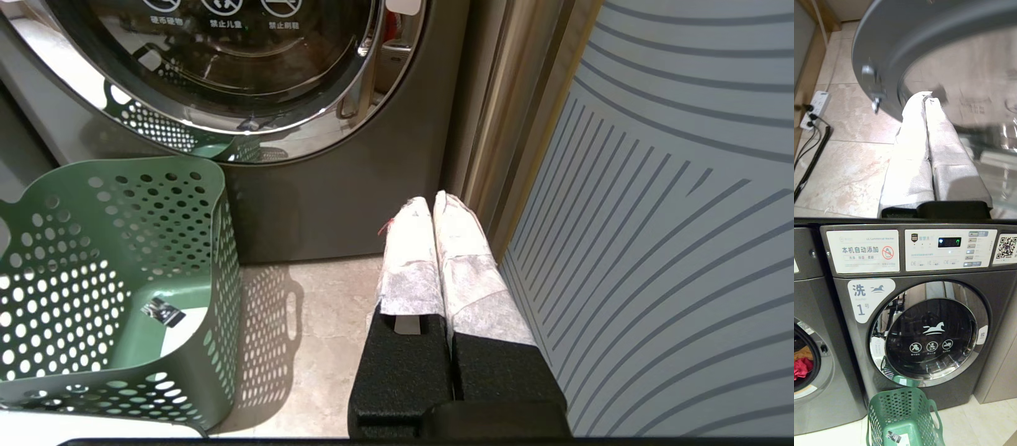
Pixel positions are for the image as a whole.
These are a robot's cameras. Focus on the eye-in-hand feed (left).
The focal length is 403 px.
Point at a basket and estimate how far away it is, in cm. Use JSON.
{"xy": [124, 279], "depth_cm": 76.7}
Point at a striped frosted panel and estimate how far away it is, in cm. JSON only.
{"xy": [670, 217], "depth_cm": 19.8}
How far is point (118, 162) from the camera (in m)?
0.642
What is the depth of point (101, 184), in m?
0.659
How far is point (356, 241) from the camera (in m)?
0.869
